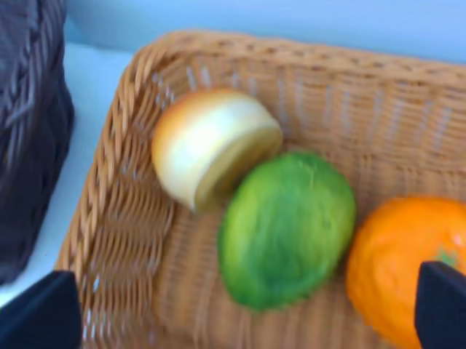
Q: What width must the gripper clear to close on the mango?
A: 6.1 cm
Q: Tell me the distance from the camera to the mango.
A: 20.8 cm
